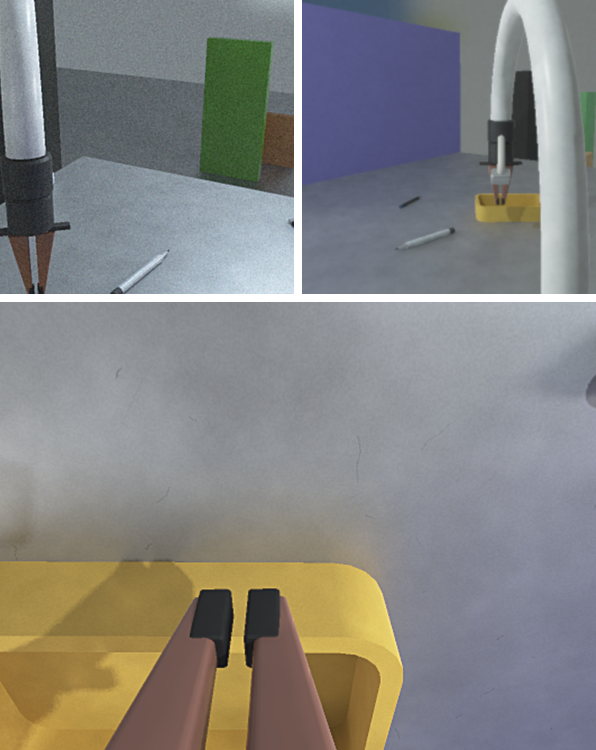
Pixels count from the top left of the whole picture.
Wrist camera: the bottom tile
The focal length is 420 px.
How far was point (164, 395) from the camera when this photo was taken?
0.12 meters

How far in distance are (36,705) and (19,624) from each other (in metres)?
0.10

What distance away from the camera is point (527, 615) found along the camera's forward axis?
175mm

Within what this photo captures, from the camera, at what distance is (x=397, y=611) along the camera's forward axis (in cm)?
17.1

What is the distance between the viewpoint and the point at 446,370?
119mm

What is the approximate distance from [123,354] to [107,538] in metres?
0.06

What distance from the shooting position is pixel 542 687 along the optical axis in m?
0.20

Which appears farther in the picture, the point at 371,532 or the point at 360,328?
the point at 371,532

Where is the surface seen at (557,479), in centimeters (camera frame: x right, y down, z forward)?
(8.3, -1.5, 13.9)

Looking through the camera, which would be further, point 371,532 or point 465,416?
point 371,532

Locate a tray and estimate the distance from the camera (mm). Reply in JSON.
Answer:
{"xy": [81, 699], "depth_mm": 194}

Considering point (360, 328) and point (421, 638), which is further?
point (421, 638)

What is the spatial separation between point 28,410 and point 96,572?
57mm

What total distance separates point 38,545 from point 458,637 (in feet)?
0.56

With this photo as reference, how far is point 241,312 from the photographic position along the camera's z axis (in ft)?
0.36

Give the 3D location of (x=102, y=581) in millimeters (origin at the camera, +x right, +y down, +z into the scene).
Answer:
(-68, 19, 144)

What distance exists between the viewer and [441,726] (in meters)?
0.22

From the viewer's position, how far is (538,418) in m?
0.13
